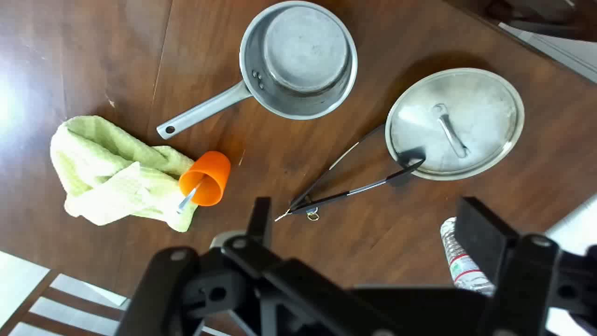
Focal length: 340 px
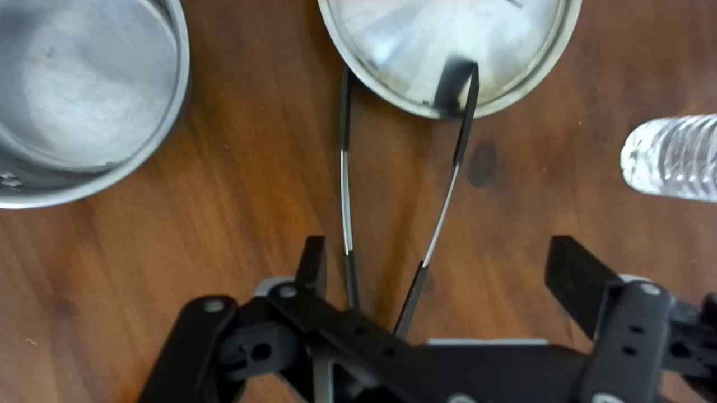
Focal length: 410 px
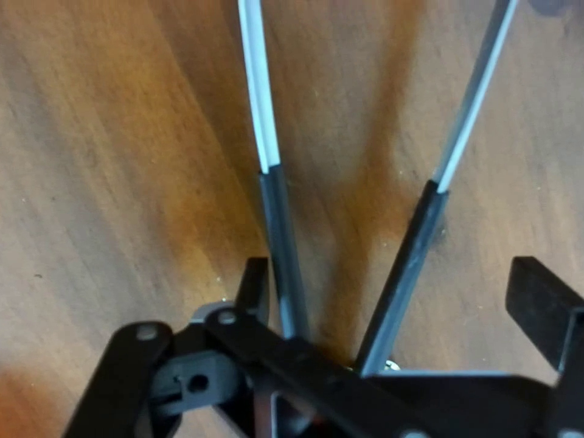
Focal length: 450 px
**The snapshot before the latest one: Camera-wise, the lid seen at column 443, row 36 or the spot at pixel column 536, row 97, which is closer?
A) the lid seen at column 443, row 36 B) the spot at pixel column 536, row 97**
A

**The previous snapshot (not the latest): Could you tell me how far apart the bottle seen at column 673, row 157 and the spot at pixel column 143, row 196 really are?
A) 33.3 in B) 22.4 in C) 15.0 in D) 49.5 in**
C

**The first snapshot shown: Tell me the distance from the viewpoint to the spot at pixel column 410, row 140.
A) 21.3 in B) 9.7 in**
A

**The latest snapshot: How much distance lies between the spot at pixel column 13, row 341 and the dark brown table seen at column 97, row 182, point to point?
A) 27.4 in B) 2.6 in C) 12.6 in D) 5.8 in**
B

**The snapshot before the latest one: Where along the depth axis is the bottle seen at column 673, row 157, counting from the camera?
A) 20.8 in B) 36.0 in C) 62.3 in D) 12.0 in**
D

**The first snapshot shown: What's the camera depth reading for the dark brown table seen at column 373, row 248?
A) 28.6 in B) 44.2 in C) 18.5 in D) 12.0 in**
A

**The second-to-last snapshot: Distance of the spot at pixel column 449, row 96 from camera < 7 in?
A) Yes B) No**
B

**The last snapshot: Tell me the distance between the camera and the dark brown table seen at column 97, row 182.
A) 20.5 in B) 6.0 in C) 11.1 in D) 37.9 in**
B

